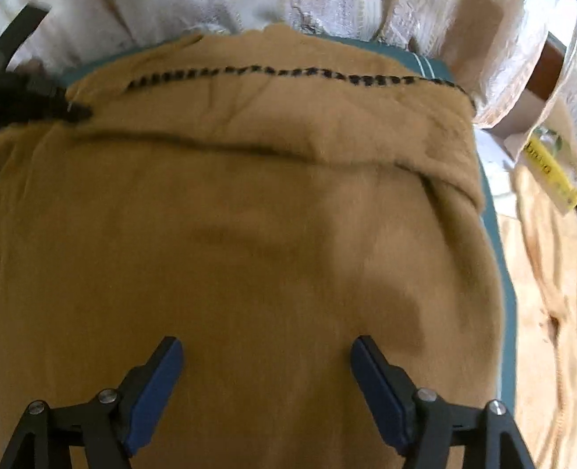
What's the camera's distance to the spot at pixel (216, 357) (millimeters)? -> 119
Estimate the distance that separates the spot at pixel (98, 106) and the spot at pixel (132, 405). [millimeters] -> 302
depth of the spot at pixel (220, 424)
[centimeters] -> 10.2
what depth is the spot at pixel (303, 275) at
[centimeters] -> 14.1
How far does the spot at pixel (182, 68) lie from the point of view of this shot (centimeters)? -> 24.0
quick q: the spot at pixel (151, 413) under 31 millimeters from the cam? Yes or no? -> no
